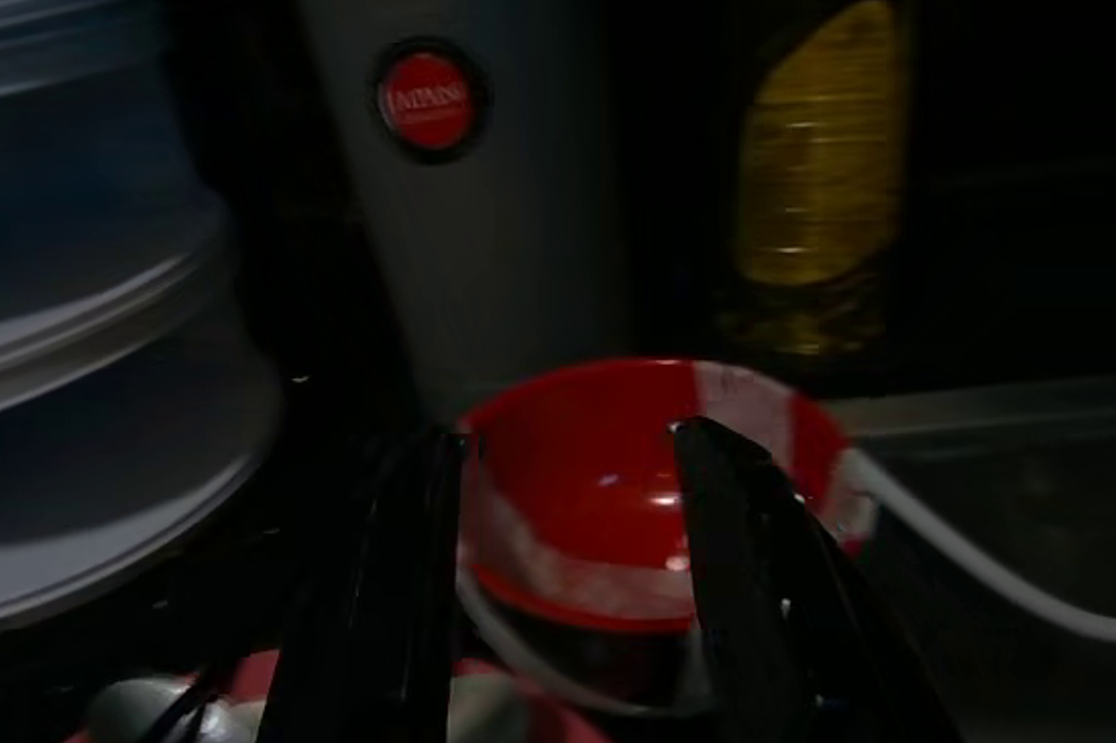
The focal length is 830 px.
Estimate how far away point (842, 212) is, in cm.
39.9
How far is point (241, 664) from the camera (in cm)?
26.2
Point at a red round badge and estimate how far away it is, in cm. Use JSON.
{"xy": [426, 96], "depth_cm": 31.0}
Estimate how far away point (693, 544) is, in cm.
10.2
